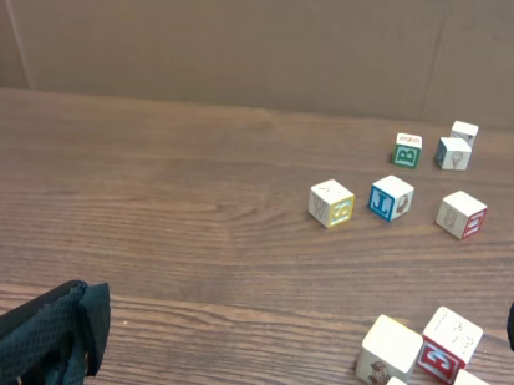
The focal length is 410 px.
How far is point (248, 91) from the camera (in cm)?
63.4
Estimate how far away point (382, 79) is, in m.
0.596
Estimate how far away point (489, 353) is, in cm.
27.8
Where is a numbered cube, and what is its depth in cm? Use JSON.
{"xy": [393, 342], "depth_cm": 24.6}
